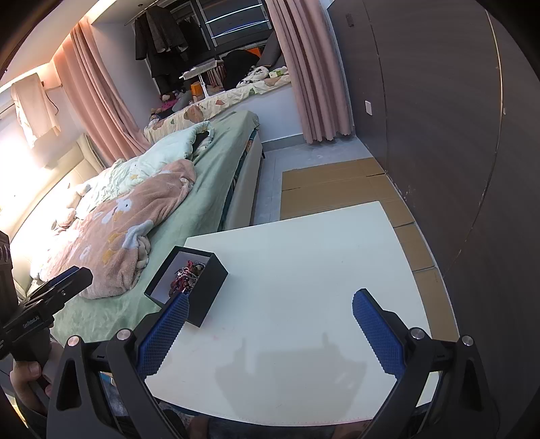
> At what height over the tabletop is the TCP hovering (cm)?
16.9
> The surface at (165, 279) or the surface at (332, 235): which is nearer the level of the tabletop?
surface at (332, 235)
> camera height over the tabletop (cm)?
28.1
